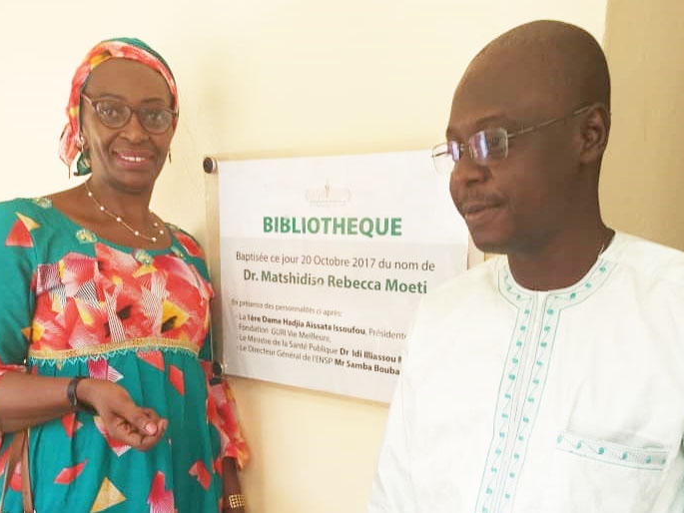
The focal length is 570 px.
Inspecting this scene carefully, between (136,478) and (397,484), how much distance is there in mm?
567

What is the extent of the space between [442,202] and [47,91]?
1372 mm

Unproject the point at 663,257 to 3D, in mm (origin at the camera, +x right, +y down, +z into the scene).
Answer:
(388, 2, 681)

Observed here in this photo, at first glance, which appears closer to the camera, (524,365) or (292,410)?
(524,365)

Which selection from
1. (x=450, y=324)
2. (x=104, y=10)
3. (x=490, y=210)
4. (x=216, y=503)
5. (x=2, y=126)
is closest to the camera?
(x=490, y=210)

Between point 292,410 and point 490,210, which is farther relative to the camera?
point 292,410

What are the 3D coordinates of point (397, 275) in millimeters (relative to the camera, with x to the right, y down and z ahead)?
(112, 39, 1132)

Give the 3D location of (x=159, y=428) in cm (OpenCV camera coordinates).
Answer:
(-32, 30, 100)

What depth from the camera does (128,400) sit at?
1.01m

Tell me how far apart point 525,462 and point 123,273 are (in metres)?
0.84

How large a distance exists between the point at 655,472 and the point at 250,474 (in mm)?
1046

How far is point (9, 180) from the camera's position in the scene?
1941 millimetres

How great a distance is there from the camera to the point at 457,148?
0.71 m

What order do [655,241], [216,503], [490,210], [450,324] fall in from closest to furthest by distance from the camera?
1. [490,210]
2. [450,324]
3. [655,241]
4. [216,503]

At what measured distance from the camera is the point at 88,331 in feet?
3.63

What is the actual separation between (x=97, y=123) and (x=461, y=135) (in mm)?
801

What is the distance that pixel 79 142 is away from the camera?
1.23m

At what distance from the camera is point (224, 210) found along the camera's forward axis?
1.39 m

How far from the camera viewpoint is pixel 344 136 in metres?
1.19

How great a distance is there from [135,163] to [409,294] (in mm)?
632

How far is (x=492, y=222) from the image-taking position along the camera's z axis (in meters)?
0.70

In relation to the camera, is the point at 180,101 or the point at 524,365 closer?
the point at 524,365

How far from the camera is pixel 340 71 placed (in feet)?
3.89
